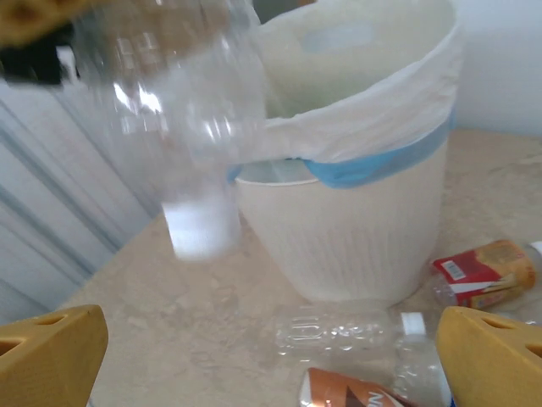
> The red-labelled bottle near (487, 271) within 500 mm of the fingers' ends? Return a boolean.
True
> Left/right offset of the bin near (356, 237) with respect to the end effector? Reply in plain English.
For the bin near (356, 237): 77 mm right.
> you're the gripper. is the pale bag near (364, 119) less than 400 mm from your fingertips? Return a boolean.
True
> Forward distance along the gripper's pointing direction, fingertips to the bin near (356, 237)? Reply in plain English.
Around 191 mm to go.
